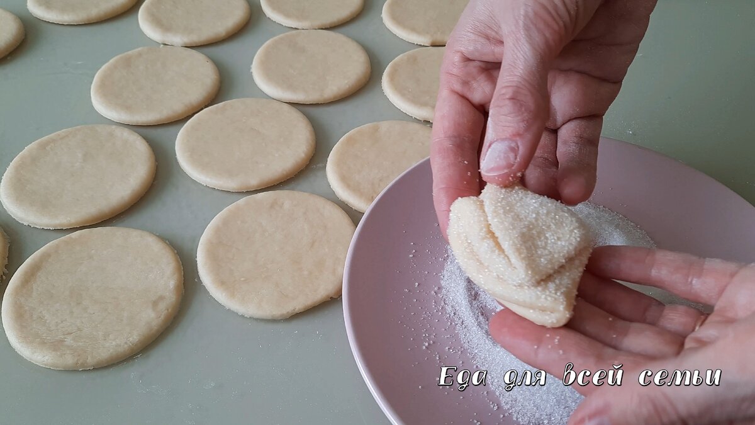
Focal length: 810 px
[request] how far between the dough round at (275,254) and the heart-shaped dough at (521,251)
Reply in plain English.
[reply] roughly 130 mm
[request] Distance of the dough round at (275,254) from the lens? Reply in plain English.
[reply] It's roughly 396 mm from the lens.
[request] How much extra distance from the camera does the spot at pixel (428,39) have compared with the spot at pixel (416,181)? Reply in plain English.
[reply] It's 128 mm farther away.
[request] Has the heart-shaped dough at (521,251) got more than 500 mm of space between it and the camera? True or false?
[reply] false
